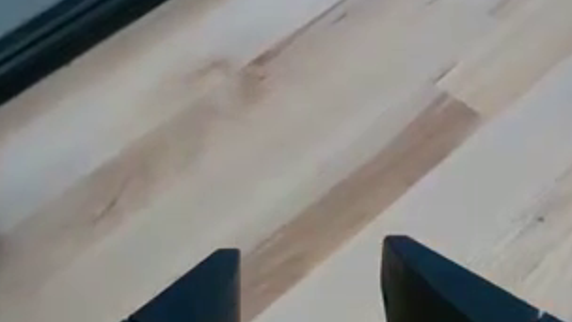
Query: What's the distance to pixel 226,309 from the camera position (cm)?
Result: 7.9 centimeters
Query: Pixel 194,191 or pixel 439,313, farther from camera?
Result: Pixel 194,191
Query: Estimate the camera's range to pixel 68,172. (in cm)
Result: 33.9 centimeters
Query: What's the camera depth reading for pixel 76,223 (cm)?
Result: 31.6 centimeters
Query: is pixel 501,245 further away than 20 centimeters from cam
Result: Yes
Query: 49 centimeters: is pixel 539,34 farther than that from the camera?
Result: No
